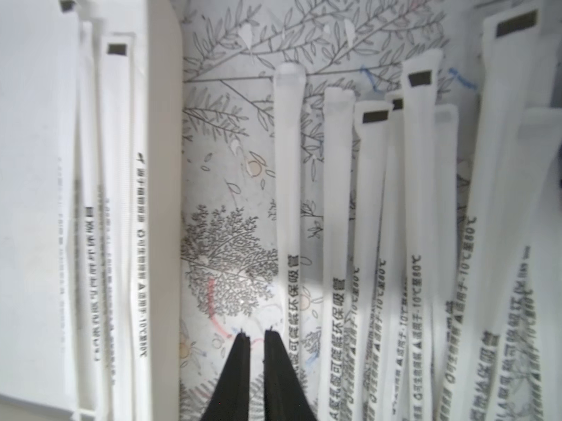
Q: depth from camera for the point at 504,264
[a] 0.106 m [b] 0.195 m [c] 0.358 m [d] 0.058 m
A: [a]
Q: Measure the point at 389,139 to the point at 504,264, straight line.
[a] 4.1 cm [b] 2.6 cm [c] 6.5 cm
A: [c]
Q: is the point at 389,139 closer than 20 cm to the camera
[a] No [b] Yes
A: [b]
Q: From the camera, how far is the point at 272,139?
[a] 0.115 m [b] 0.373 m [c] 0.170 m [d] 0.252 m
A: [a]
